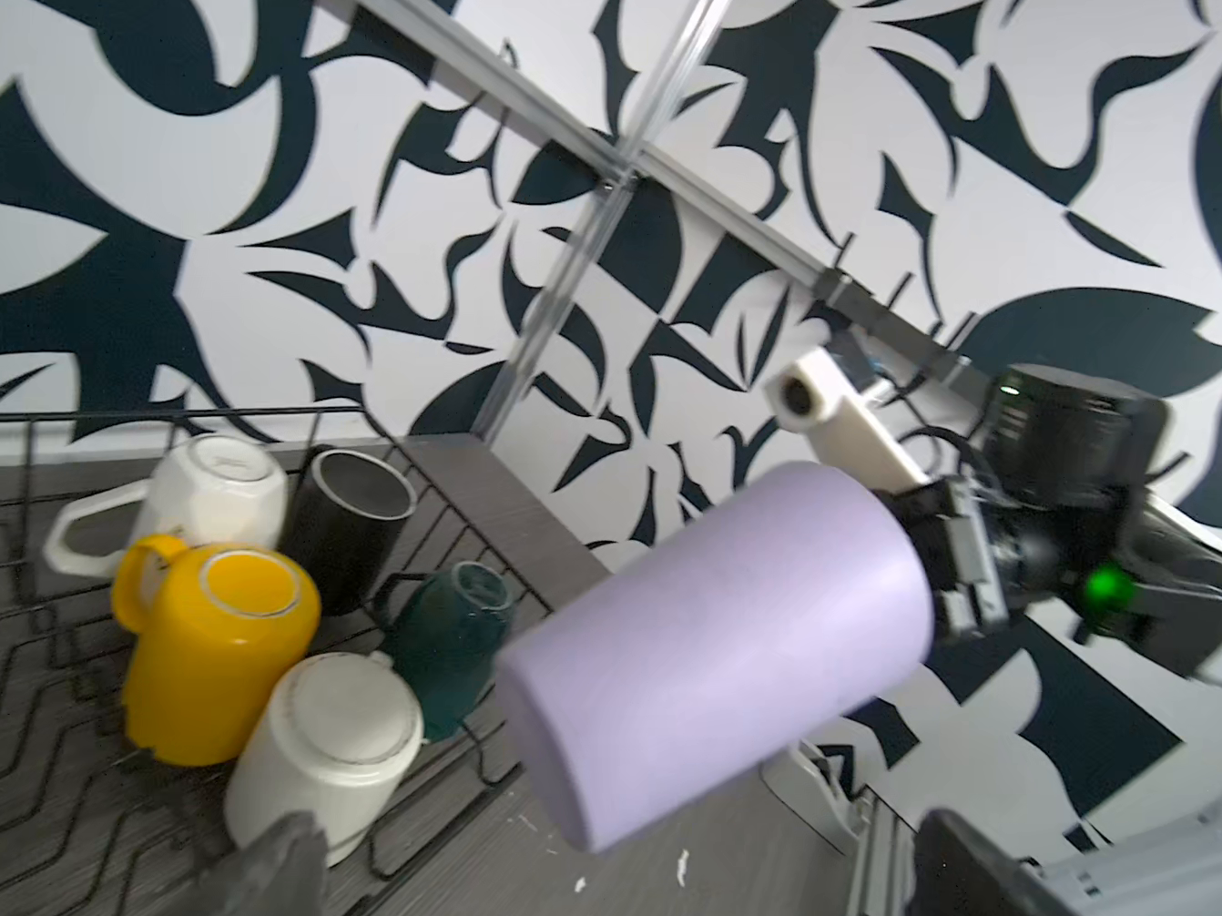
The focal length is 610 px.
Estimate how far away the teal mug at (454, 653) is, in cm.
43.1
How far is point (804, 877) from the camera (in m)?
0.605
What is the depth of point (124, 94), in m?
0.416
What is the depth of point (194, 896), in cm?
7.2
